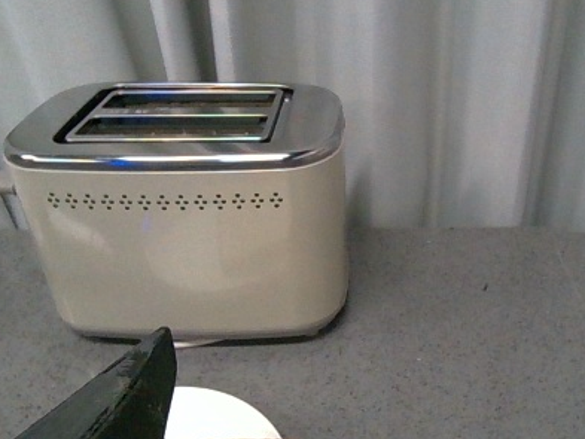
How far away does the surface at (101, 131) sit from the point where this was shot? Report lengths in cm. Reply in plain English.
Answer:
Relative to the camera, the surface at (101, 131) sits at a depth of 46.5 cm.
How far away does the surface at (195, 402) sit from the point where this was shot? Report lengths in cm. Reply in plain English.
Answer:
Relative to the camera, the surface at (195, 402) sits at a depth of 45.0 cm.
How far away does the surface at (401, 360) sit from the point where this was shot? Report lengths in cm. Reply in plain English.
Answer:
Relative to the camera, the surface at (401, 360) sits at a depth of 48.7 cm.
